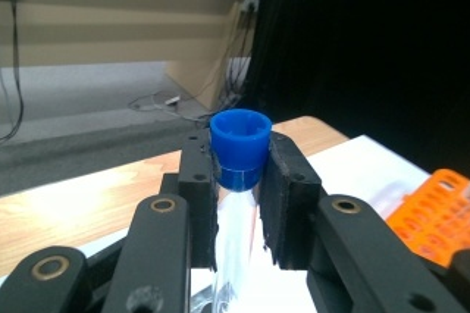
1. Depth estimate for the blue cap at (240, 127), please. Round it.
About 10 centimetres from the camera.
